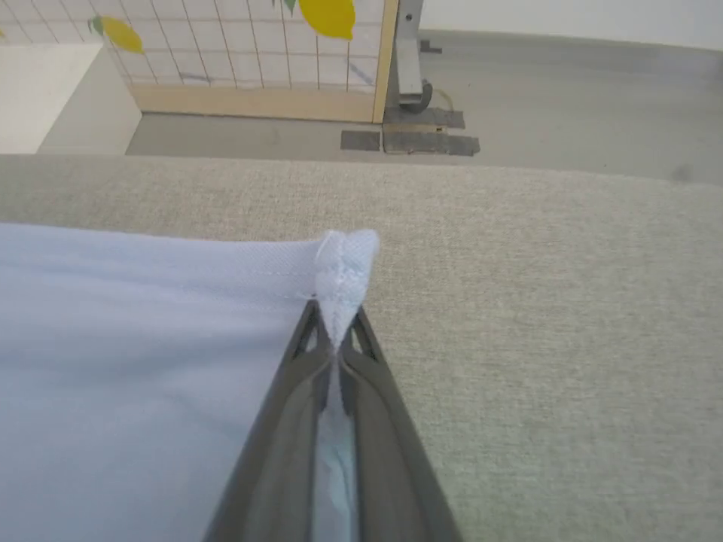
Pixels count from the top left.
The white block located at (12, 98) is how far from the point at (534, 275)?
[A] 75.0 cm
[B] 345.6 cm
[C] 34.9 cm
[D] 161.0 cm
Answer: A
Need to know if the point at (108, 228) is further from the camera than the lemon-print screen located at (260, 45).
[A] No
[B] Yes
Answer: A
So is the white block located at (12, 98) further from the camera than 90 cm, would you say?
[A] Yes
[B] No
Answer: B
For the point at (453, 151) and the point at (534, 275), how much farther from the camera is the first?
[A] 54.6 cm
[B] 25.8 cm
Answer: A
how far away is the point at (170, 66) from the camera in this shot
[A] 106.7 cm
[B] 19.9 cm
[C] 60.9 cm
[D] 34.8 cm
Answer: C
I'd like to know the distance between the lemon-print screen located at (260, 45) and the point at (170, 66).
[A] 17.4 cm
[B] 30.9 cm
Answer: A
From the camera, how far is the point at (257, 189)?
[A] 19.1 cm
[B] 31.9 cm
Answer: A
